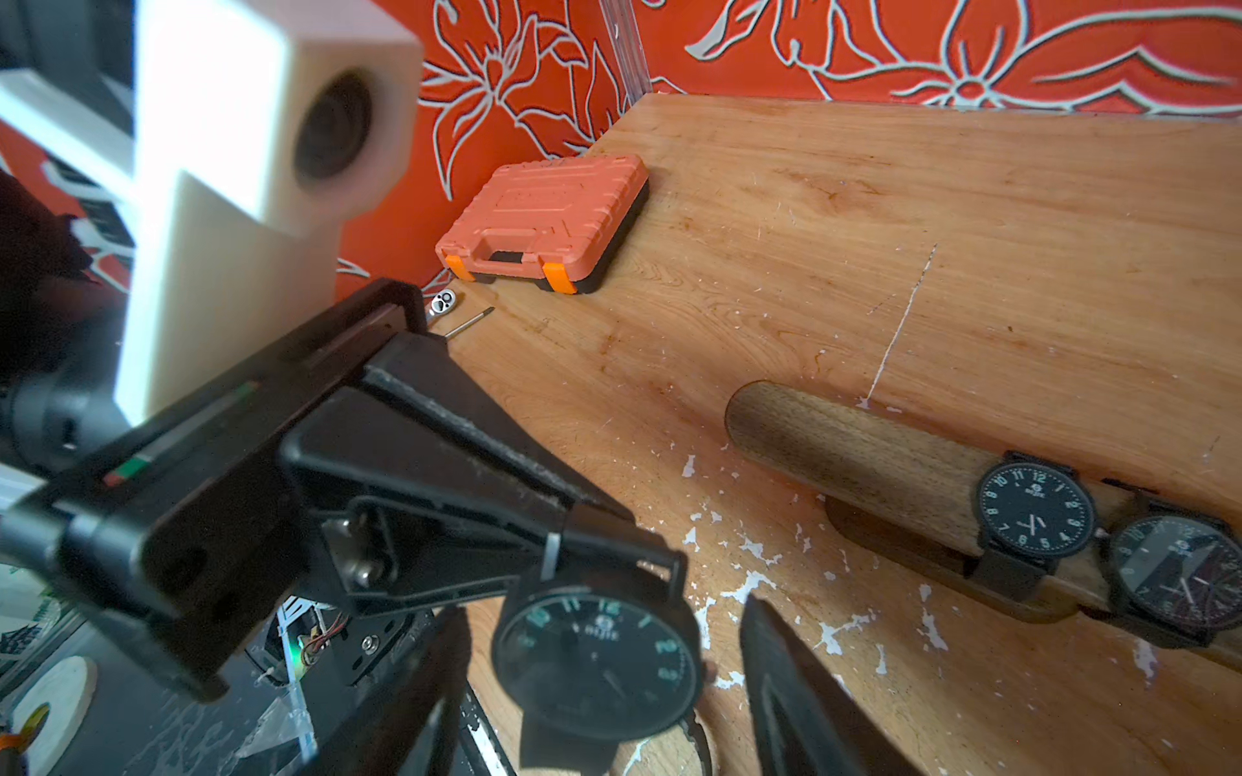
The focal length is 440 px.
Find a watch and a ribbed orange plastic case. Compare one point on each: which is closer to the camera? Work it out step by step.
Watch: at (1032, 502), depth: about 19.4 cm
Ribbed orange plastic case: at (550, 216), depth: about 55.1 cm
Compare the depths: 19.4 < 55.1
Closer to the camera: watch
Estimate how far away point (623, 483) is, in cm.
37.8
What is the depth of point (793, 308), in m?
0.411
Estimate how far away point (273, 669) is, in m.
0.400
